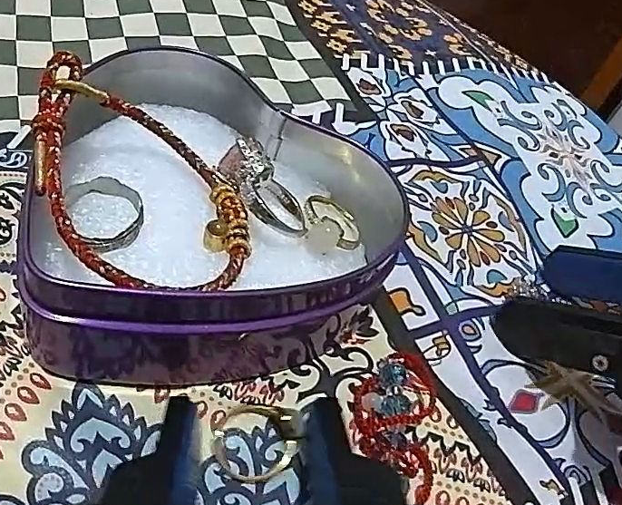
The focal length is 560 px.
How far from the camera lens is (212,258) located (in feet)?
0.423

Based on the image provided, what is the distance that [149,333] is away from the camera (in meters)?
0.111

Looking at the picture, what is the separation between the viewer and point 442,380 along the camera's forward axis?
15.2cm

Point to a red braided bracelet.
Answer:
[173,142]

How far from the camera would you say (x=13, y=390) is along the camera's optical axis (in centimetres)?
11.0

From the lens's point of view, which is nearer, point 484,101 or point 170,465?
point 170,465

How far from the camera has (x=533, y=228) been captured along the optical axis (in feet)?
0.718

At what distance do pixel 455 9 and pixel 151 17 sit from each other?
187.7 centimetres

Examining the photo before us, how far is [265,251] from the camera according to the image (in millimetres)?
134

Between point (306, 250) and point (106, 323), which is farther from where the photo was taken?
point (306, 250)

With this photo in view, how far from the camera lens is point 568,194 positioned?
0.245m

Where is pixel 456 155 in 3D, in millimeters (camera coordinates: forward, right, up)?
(232, 63, 42)

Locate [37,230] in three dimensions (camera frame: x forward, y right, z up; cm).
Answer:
(10.6, -5.7, 0.5)

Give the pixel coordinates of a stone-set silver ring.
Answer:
(256, 161)

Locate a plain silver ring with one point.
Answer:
(283,214)

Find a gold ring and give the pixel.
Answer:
(337, 216)

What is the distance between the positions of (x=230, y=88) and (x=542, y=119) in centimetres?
18.6

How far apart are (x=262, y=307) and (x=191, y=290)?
0.016 meters

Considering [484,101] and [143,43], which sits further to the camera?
[484,101]

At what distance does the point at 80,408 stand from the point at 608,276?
17.0cm

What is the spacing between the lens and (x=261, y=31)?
239 millimetres
